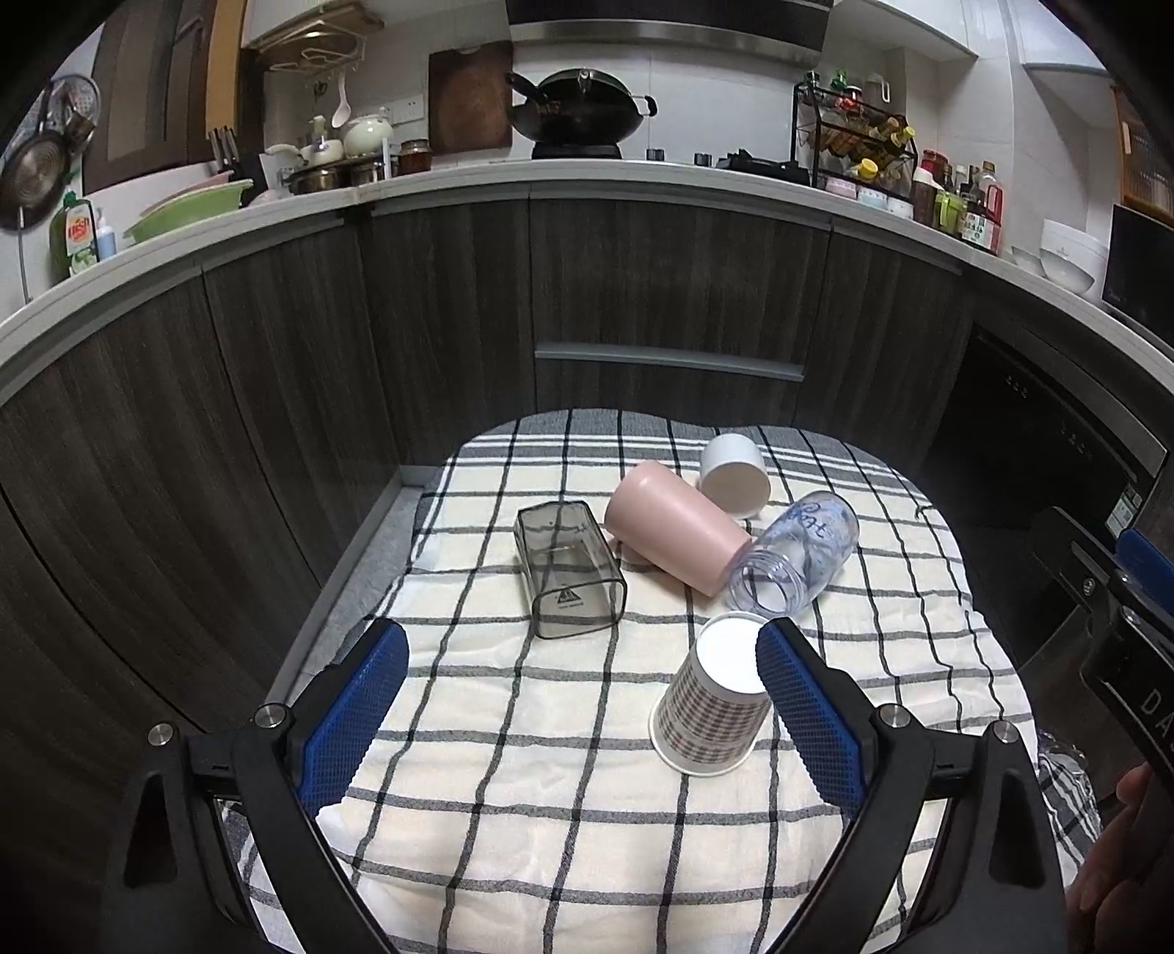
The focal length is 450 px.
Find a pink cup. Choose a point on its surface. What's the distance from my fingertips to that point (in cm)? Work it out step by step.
Where the fingertips would meet: pixel (580, 614), depth ≈ 13.1 cm
Pink cup: pixel (658, 514), depth ≈ 34.3 cm
Ahead = object depth - fingertip depth = 34.3 - 13.1 = 21.2 cm
Right of the fingertips ≈ 5.9 cm
Down from the fingertips ≈ -2.1 cm
Distance = √(ahead² + right² + down²) = √(21.2² + 5.9² + (-2.1)²) = 22.1 cm
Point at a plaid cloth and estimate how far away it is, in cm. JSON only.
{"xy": [511, 813], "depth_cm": 21.5}
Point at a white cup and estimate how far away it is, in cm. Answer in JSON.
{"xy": [735, 481], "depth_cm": 39.7}
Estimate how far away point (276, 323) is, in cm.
59.7
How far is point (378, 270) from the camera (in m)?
0.826
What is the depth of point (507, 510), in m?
0.431
